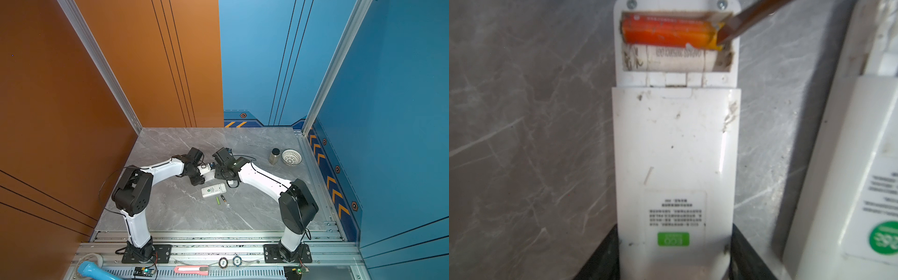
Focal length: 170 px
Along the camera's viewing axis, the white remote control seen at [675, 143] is 76 millimetres out.
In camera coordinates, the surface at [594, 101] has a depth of 97 millimetres.
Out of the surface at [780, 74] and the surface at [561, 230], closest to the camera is the surface at [780, 74].
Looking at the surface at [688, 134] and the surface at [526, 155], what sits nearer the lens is the surface at [688, 134].
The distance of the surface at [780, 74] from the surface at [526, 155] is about 150 millimetres.
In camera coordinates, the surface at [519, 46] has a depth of 97 millimetres.
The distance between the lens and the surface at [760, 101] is 83 millimetres.
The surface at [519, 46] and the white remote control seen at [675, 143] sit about 104 millimetres from each other.
